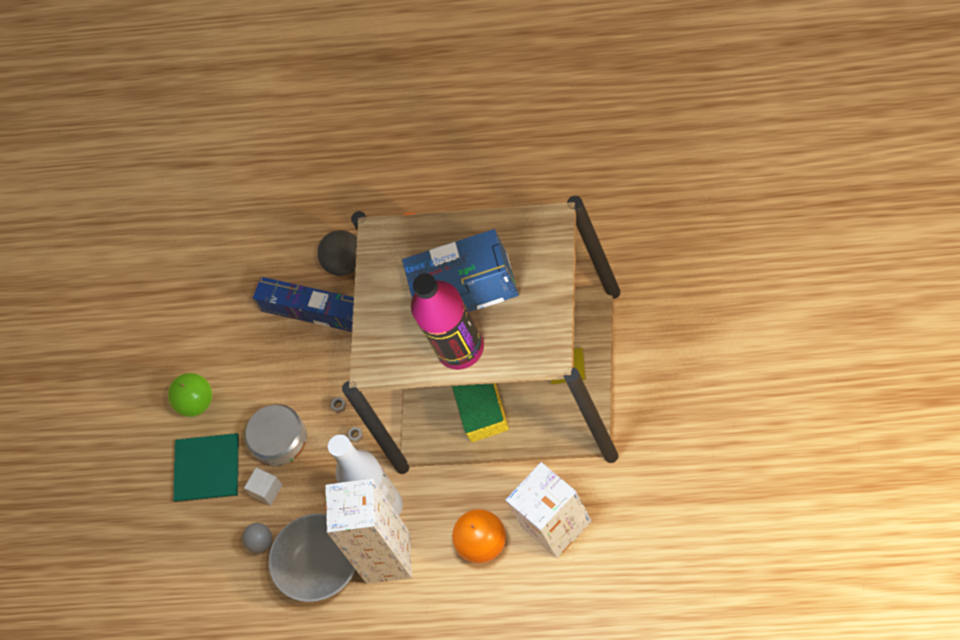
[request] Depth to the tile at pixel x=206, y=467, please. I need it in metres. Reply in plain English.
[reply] Seen from the camera, the tile at pixel x=206, y=467 lies at a depth of 4.24 m.
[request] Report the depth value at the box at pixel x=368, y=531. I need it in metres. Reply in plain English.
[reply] The estimated depth of the box at pixel x=368, y=531 from the camera is 3.94 m.
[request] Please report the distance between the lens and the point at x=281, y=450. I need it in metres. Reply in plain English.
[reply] The z-distance from the camera to the point at x=281, y=450 is 4.19 m.
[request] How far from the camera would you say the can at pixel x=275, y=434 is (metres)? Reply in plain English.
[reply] The camera sees the can at pixel x=275, y=434 at a depth of 4.20 m.
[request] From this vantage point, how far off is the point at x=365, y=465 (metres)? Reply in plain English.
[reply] The depth at the point at x=365, y=465 is 4.01 m.
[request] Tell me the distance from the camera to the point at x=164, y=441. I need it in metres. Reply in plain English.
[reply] The distance from the camera to the point at x=164, y=441 is 4.28 m.
